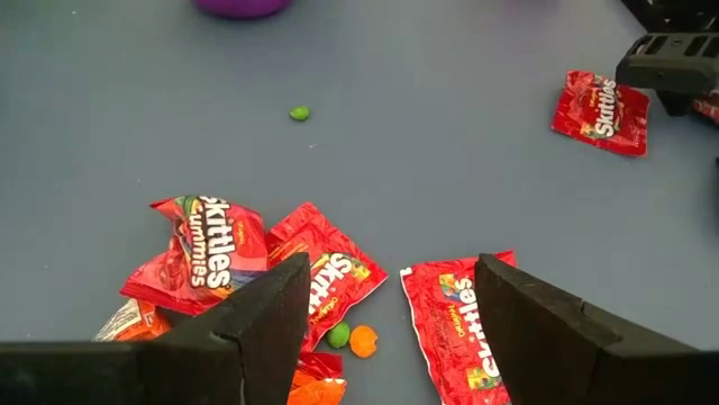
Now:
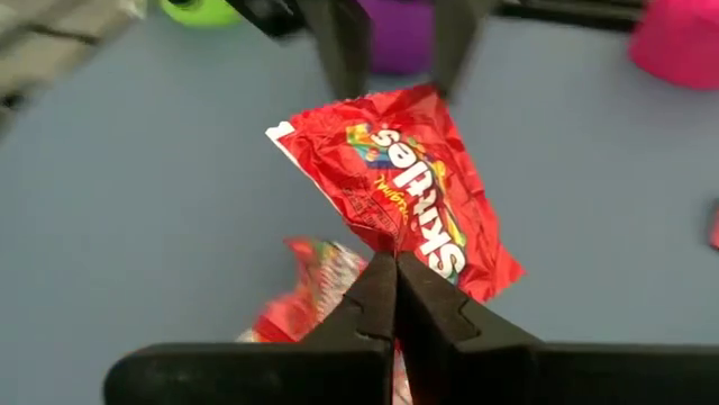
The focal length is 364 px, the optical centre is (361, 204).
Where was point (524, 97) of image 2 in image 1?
[386, 19]
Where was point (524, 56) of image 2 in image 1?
out of view
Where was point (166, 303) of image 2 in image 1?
[38, 296]
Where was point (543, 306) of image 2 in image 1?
[414, 210]
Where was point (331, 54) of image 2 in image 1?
moved
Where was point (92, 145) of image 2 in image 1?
out of view
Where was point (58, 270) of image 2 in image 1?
out of view
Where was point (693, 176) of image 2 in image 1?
[539, 68]
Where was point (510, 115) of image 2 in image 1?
[374, 39]
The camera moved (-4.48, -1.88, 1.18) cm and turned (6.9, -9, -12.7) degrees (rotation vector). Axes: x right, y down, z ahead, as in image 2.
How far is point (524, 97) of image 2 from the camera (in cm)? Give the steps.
Match in image 1: (386, 19)
Lens distortion: small
Without the rotation = (386, 19) rotated by (-6.9, 9, 12.7) degrees = (476, 82)
Shift in x = 476 − 524 = -48 px
Pixels from centre = 476 − 361 = 115 px
Depth = (focal length × move right − pixels from centre × move ahead) ÷ shift = (364 × (-4.48) − 115 × 1.18) ÷ (-48) = (-1630.72 − 135.7) ÷ (-48) = -1766.42 ÷ (-48) = 36.8 cm
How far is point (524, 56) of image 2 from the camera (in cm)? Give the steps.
Match in image 1: out of view, so can't triangulate
Depth by eye ≈ 41.1 cm
